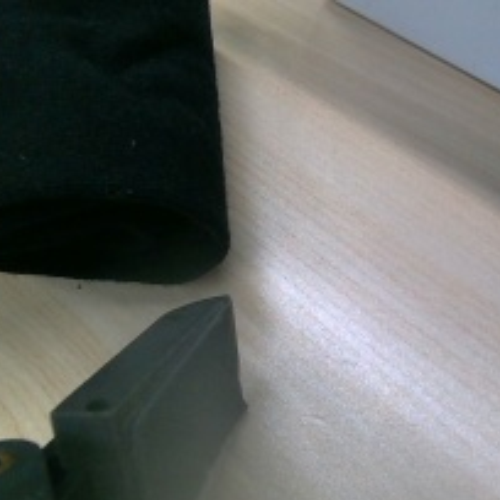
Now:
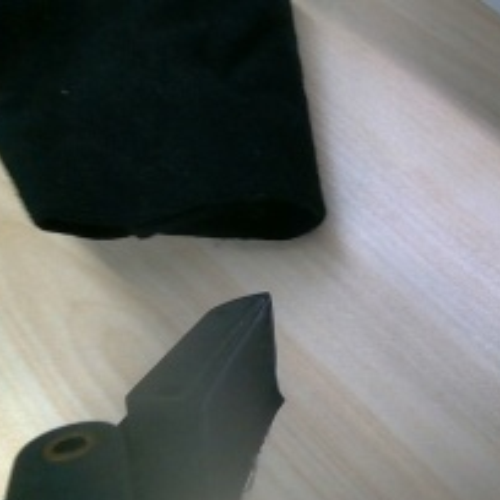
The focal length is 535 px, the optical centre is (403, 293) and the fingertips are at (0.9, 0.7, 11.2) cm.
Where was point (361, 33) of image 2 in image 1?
[292, 78]
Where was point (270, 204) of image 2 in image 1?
[149, 219]
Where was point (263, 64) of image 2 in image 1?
[163, 70]
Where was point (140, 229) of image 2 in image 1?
out of view
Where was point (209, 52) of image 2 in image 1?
[93, 47]
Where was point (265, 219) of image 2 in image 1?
[149, 253]
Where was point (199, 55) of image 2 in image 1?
[79, 47]
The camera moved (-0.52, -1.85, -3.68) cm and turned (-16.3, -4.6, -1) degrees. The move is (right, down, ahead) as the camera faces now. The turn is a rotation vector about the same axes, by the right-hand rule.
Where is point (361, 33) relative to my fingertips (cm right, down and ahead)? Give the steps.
In image 1: (292, 78)
Lens distortion: small
Without the rotation = (292, 78) rotated by (16.3, 4.6, 1) degrees = (327, -125)
Disparity in y = -125 - 33 = -158 px
Pixels from centre = -125 - 293 = -418 px
Depth = (focal length * move down - pixels from centre * move ahead) / disparity = (535 * (-1.85) - (-418) * (-3.68)) / (-158) = (-989.75 - 1538.24) / (-158) = -2527.99 / (-158) = 16.0 cm
Right of the camera = (x - centre x) * depth / focal length = (361 - 403) * 16.0 / 535 = -1.3 cm
Down from the camera = (y - centre y) * depth / focal length = (33 - 293) * 16.0 / 535 = -7.8 cm
From the fingertips = (right, down, depth) - fingertips = (-1.3, -7.8, 16.0) - (0.9, 0.7, 11.2) = (-2.2, -8.5, 4.8) cm
Between the fingers? no
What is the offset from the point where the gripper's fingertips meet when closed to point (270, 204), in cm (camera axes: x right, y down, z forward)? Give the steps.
In image 1: (149, 219)
Lens distortion: small
Without the rotation = (149, 219) rotated by (16.3, 4.6, 1) degrees = (184, 54)
Disparity in y = 54 - 204 = -150 px
Pixels from centre = 54 - 293 = -239 px
Depth = (focal length * move down - pixels from centre * move ahead) / disparity = (535 * (-1.85) - (-239) * (-3.68)) / (-150) = (-989.75 - 879.52) / (-150) = -1869.27 / (-150) = 12.5 cm
Right of the camera = (x - centre x) * depth / focal length = (270 - 403) * 12.5 / 535 = -3.1 cm
Down from the camera = (y - centre y) * depth / focal length = (204 - 293) * 12.5 / 535 = -2.1 cm
From the fingertips = (right, down, depth) - fingertips = (-3.1, -2.1, 12.5) - (0.9, 0.7, 11.2) = (-4.0, -2.8, 1.3) cm
Between the fingers? no
